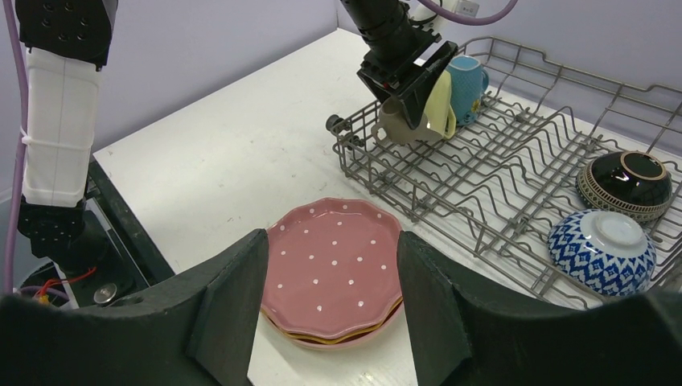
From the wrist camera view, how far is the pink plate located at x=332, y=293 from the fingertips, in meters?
about 0.269 meters
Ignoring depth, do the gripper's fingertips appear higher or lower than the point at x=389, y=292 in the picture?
higher
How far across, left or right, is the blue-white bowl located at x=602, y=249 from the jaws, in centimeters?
31.1 centimeters right
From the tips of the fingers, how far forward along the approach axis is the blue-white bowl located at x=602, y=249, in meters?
about 0.124 meters
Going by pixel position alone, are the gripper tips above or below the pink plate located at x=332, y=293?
above
